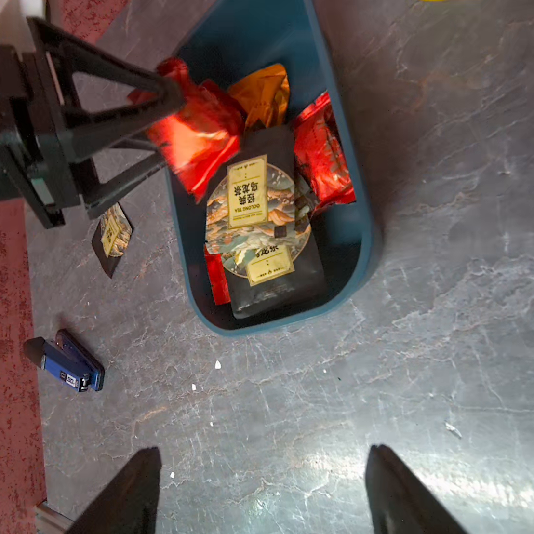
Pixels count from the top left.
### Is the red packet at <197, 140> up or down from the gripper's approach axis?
up

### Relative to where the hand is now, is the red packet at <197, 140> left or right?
left

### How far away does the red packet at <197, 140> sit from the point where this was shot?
0.215 m

